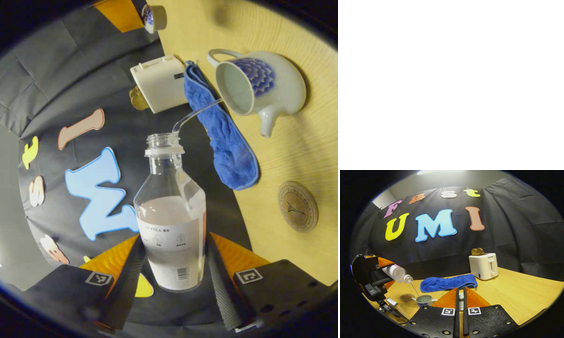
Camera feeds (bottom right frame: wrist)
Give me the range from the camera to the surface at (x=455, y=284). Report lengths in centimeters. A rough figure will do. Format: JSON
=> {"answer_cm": 38}
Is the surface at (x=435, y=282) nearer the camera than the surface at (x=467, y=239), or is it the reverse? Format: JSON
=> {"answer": "surface at (x=435, y=282)"}
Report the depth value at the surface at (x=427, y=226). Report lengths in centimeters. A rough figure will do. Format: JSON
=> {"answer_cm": 61}
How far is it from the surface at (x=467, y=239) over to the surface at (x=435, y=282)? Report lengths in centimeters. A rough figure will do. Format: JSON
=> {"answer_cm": 46}
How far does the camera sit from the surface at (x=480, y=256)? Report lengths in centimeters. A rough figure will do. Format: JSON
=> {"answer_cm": 40}
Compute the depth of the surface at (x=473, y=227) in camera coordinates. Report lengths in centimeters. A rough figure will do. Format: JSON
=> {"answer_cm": 64}
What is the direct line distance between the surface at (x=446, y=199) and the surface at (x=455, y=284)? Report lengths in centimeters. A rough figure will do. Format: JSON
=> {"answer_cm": 96}
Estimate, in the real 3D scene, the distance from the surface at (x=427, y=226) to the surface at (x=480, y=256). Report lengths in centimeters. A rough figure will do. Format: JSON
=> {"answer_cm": 54}
